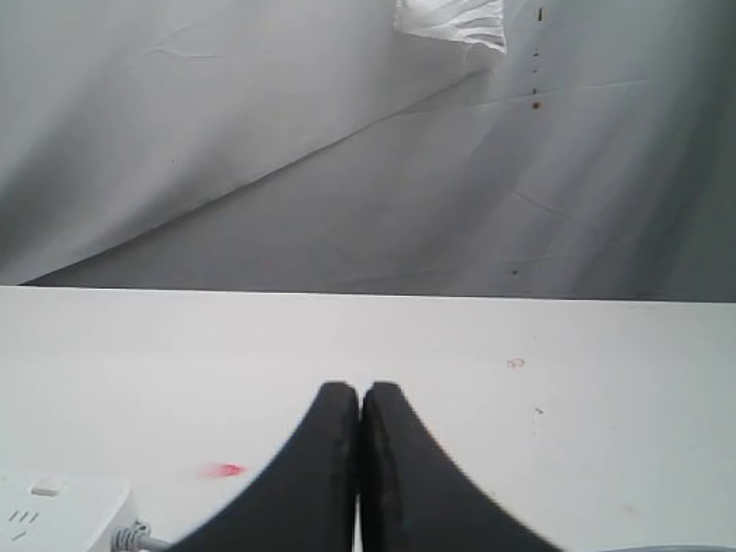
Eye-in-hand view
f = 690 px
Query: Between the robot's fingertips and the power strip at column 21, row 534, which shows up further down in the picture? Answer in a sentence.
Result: In the picture, the power strip at column 21, row 534 appears further down.
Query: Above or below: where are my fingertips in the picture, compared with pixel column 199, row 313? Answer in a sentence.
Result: In the picture, the fingertips are below pixel column 199, row 313.
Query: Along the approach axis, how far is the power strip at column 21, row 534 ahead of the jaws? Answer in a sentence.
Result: Counting only the direction the gripper points, the power strip at column 21, row 534 is ahead of the jaw tips by 0.209 m.
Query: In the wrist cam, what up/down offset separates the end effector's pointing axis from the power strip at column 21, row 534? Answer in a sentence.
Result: In the gripper's own frame, the power strip at column 21, row 534's up/down displacement from the approach line is 0.194 m down.
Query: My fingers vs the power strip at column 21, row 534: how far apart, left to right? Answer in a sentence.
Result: Relative to the jaws, the side-to-side position of the power strip at column 21, row 534 is 0.178 m left.
